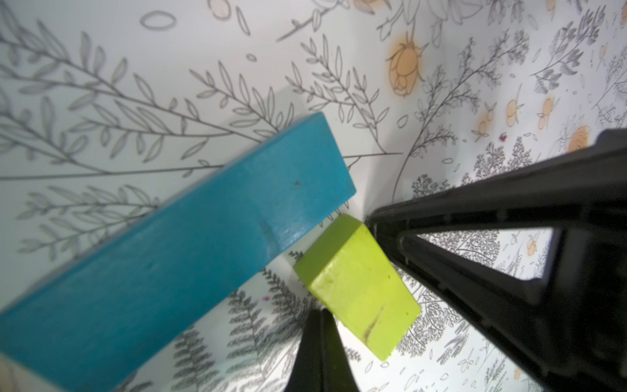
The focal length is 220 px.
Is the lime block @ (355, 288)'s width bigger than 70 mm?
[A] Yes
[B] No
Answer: [B]
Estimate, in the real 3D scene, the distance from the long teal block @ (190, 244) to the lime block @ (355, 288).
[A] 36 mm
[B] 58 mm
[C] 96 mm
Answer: [B]
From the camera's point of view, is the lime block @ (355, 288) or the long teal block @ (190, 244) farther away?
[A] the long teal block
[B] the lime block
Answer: [B]
